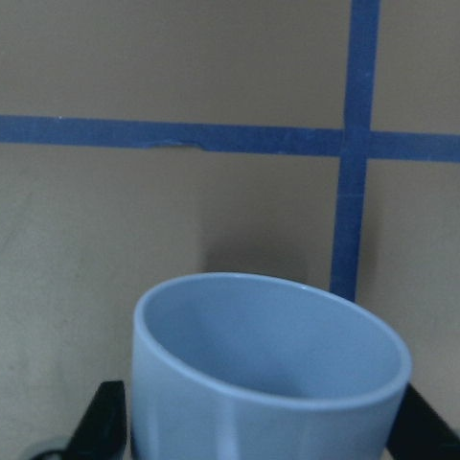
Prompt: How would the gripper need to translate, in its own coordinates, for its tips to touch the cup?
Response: Should be 0.2 centimetres to the right, 0.9 centimetres up and 0.1 centimetres back.

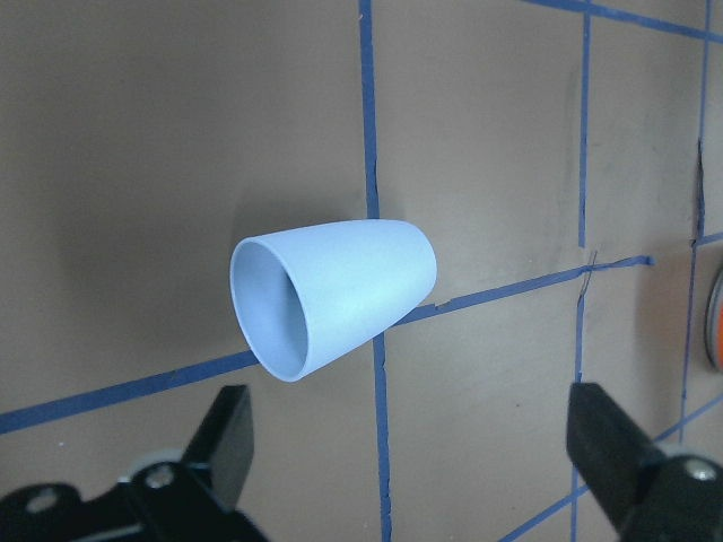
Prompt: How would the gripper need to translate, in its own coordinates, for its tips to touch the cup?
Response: Should be 3.9 centimetres to the left, 0.7 centimetres up and 10.7 centimetres forward.

